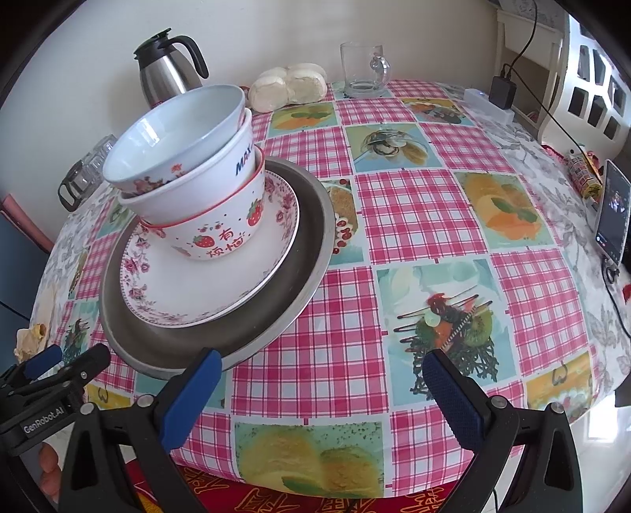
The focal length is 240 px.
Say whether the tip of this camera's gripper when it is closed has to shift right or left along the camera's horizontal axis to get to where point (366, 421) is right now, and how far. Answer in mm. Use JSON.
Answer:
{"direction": "right", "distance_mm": 33}

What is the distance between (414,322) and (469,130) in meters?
0.346

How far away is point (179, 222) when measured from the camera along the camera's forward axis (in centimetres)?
13.5

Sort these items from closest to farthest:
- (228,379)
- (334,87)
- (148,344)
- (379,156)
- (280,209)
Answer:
(148,344), (228,379), (280,209), (379,156), (334,87)

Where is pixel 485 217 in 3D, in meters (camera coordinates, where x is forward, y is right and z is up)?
(0.214, 0.181, 0.066)

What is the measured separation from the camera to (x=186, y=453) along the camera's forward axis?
0.146 m

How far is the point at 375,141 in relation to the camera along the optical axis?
291 millimetres

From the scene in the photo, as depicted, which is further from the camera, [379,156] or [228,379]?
[379,156]

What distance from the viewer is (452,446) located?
128mm

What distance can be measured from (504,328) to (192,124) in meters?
0.314

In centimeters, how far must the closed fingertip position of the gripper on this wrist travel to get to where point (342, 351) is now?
5.7

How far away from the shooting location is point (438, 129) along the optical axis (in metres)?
0.295

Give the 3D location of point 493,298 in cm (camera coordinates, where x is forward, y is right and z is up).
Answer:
(17.6, 15.6, -1.8)

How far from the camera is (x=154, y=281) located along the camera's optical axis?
0.188 meters

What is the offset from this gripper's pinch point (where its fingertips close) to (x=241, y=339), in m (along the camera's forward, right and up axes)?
(0.023, -0.054, -0.005)

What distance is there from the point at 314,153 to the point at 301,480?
0.358 meters

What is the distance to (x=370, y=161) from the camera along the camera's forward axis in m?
0.274

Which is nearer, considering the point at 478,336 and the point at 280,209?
the point at 478,336

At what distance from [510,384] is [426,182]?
0.227 meters

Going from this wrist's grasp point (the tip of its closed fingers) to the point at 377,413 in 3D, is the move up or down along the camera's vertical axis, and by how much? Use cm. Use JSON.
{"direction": "down", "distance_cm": 6.2}

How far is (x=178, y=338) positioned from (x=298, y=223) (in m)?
0.134

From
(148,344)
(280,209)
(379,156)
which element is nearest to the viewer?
(148,344)

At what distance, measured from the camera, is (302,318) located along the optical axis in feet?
0.648

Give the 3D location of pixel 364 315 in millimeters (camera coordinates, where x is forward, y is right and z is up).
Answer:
(190, 36, -30)

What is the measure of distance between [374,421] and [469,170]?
0.303 meters

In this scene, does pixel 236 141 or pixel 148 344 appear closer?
pixel 236 141

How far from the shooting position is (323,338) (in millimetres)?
187
